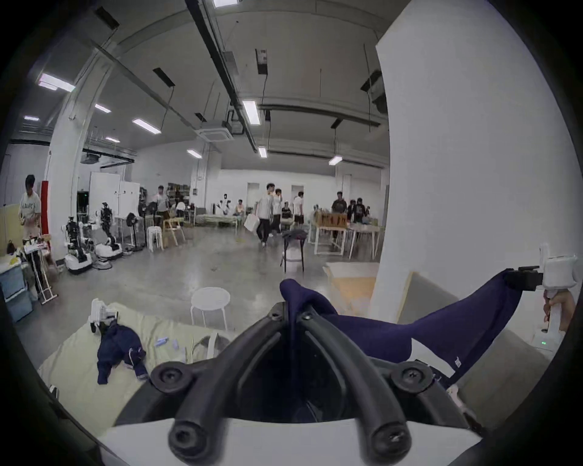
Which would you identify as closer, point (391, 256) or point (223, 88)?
point (391, 256)

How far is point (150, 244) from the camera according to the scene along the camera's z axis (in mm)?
3076

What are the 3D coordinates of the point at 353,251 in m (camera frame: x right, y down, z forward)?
(1.687, 0.496, 4.546)

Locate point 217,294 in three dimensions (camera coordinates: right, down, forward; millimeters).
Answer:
(-567, 461, 1187)

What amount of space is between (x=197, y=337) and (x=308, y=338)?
911 mm

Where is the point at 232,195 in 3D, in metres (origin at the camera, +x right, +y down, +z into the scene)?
(-2.263, -1.453, 6.215)

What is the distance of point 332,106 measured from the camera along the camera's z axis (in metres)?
4.134

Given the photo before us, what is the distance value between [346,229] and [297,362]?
413.8cm

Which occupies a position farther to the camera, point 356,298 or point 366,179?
point 366,179

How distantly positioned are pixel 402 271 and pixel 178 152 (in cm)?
829.1

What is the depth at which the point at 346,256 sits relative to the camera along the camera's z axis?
407.3 cm

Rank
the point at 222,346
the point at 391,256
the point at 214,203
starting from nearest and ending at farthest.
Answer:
1. the point at 222,346
2. the point at 391,256
3. the point at 214,203

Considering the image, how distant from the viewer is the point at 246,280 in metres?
2.536

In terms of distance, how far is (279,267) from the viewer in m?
3.158

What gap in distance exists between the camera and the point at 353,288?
2.351m

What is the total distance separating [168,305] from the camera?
1576 millimetres

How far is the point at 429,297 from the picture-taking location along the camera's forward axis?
2.134ft

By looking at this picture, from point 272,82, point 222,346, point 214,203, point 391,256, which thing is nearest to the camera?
point 222,346

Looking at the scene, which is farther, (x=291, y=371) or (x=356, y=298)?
(x=356, y=298)

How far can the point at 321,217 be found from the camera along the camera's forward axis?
4.079m

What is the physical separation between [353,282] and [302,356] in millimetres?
2776

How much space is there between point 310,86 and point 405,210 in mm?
4919

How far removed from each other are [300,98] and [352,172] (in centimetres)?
349.0
